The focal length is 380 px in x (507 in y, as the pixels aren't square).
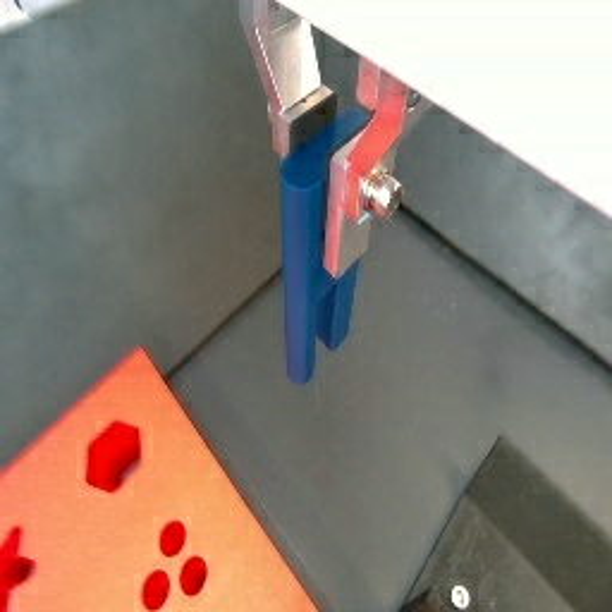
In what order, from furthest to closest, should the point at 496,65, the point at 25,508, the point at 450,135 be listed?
the point at 450,135 → the point at 25,508 → the point at 496,65

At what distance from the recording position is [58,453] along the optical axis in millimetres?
233

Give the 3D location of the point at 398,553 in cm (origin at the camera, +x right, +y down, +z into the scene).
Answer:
(6.6, 12.3, 24.9)

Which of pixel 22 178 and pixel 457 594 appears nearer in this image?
pixel 457 594

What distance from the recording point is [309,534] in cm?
25.5

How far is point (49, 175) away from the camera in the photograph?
0.257m

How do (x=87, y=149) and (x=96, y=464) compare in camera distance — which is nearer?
(x=96, y=464)

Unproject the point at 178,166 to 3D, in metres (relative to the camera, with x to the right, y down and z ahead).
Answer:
(-0.097, -0.086, 0.301)

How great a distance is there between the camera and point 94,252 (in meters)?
0.273

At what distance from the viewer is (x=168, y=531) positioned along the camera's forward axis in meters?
0.212

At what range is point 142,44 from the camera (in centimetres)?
28.3

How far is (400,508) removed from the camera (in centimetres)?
26.2

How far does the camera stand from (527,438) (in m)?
0.282

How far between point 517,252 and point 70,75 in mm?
372

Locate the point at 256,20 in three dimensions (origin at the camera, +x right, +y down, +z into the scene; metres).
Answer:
(-0.013, -0.066, 0.113)

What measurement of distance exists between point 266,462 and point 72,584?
128mm

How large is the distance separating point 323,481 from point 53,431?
0.599ft

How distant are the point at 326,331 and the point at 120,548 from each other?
0.482ft

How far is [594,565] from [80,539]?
0.979 ft

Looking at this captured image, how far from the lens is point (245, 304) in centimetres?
34.4

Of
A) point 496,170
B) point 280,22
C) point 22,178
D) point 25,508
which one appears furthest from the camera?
point 496,170

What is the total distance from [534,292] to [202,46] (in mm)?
323

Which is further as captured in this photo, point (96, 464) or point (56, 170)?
point (56, 170)
